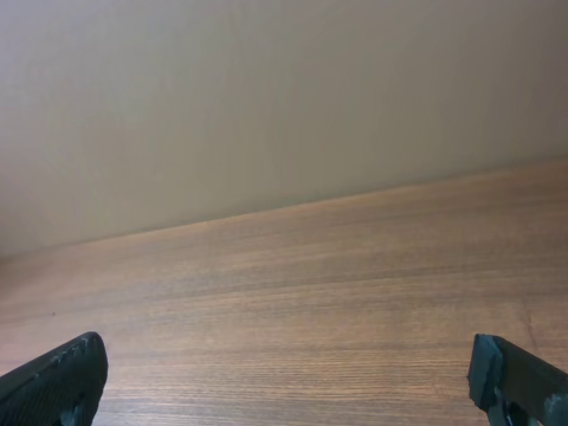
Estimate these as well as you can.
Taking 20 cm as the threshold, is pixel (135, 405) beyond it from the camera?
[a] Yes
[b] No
a
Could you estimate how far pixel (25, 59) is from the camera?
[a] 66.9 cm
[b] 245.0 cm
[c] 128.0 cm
a
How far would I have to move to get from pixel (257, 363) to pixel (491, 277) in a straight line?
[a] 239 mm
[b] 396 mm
a
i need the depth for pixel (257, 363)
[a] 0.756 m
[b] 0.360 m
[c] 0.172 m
b
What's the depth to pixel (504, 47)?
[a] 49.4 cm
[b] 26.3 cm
a
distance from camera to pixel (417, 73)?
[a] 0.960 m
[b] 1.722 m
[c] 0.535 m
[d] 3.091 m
c
